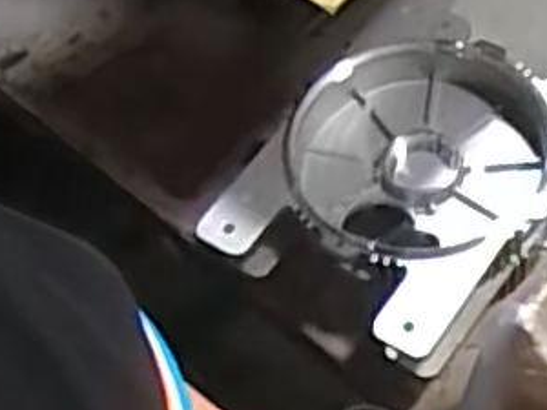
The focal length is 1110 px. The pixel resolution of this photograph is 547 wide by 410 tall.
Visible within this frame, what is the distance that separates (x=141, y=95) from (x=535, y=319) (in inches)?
21.15

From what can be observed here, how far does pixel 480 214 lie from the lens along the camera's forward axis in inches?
29.07

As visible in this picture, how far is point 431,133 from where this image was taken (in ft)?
2.55

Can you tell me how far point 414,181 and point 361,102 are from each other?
7.8cm

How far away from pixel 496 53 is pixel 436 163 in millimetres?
90

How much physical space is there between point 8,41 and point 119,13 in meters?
0.10

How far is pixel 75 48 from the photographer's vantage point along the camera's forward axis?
0.94m

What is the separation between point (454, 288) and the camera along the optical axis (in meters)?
0.68

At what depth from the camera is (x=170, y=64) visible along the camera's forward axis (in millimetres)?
924

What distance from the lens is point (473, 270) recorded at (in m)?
0.69

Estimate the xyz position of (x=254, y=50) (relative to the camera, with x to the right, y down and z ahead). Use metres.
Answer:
(-0.015, -0.128, 0.919)

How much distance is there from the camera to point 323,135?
80.6cm

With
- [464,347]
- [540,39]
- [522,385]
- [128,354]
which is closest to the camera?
[128,354]

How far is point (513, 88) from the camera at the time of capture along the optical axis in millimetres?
769

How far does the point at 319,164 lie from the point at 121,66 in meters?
0.22

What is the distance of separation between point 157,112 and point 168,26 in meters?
0.08

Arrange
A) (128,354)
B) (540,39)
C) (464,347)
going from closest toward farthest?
(128,354), (464,347), (540,39)

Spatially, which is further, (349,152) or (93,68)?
(93,68)

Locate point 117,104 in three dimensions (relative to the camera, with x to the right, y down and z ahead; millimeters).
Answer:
(-126, -82, 922)

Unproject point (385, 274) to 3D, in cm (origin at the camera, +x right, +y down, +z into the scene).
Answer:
(7.0, 4.4, 69.5)

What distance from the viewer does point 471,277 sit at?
26.90 inches

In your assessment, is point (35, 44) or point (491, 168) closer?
point (491, 168)

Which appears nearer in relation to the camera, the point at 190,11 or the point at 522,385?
the point at 522,385
